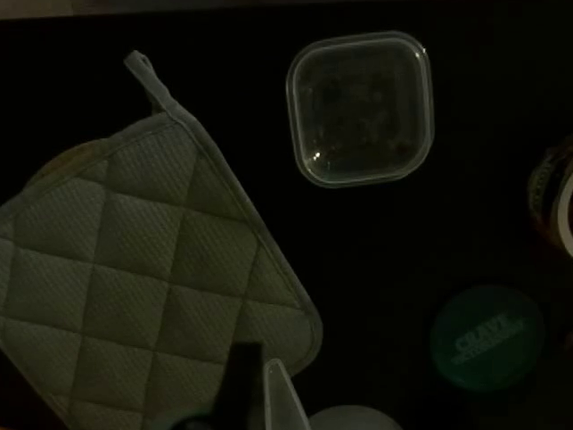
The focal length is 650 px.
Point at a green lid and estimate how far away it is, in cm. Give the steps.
Position in the image: (488, 332)
Edges: (430, 338), (543, 338)
Span in the image = 543 − 430 = 113 px
Actual span ≈ 8.6 cm
Depth = focal length × actual span / span in the image = 650 × 8.6 / 113 = 49.5 cm
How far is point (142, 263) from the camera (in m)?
0.450
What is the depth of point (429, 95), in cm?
42.3
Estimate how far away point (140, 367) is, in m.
0.474
